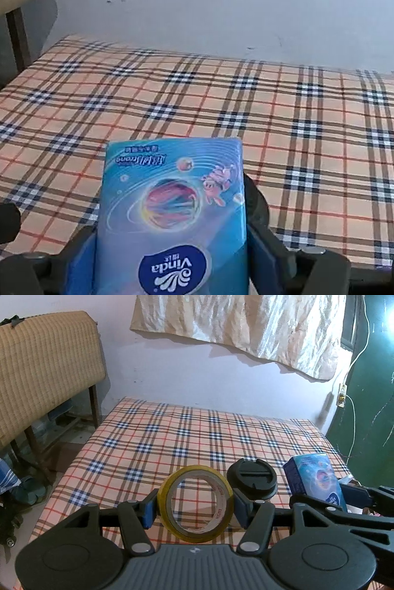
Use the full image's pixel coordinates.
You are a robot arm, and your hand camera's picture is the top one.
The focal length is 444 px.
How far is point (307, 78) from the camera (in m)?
0.635
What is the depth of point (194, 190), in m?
0.135
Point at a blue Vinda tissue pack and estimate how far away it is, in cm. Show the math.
Location: (171, 247)
Opposite edges: (95, 238), (246, 238)
Apparent size = 246 - 95 = 151 px
Real size ≈ 4.4 cm
Depth = focal length × real size / apparent size = 444 × 4.4 / 151 = 12.9 cm
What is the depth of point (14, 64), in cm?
137.4
